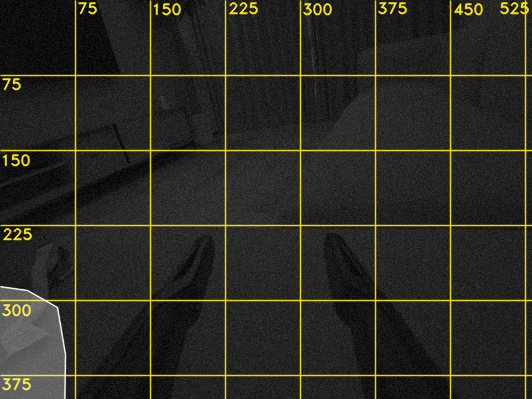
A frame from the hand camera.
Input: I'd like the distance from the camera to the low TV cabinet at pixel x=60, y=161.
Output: ~6.0 feet
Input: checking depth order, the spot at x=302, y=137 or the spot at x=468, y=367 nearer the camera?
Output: the spot at x=468, y=367
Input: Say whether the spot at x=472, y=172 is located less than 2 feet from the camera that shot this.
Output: yes
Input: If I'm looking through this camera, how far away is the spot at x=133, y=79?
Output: ~9.0 feet
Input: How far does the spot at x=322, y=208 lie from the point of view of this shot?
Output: ~1.6 feet
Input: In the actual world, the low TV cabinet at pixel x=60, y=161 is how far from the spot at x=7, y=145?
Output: ~1.2 feet
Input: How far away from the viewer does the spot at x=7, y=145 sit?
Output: ~5.9 feet
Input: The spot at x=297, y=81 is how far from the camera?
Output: ~11.2 feet
